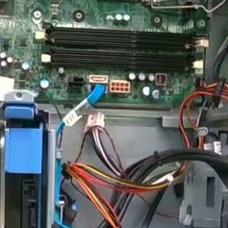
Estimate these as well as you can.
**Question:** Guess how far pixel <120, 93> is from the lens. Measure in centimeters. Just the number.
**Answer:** 36.6

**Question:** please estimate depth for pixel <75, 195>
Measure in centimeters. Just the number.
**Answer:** 36.6

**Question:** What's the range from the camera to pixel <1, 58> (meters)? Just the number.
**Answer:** 0.347

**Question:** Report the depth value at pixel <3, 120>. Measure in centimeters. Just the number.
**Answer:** 22.1

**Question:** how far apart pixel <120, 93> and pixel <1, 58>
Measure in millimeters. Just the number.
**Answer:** 115

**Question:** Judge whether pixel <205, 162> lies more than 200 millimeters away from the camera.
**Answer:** yep

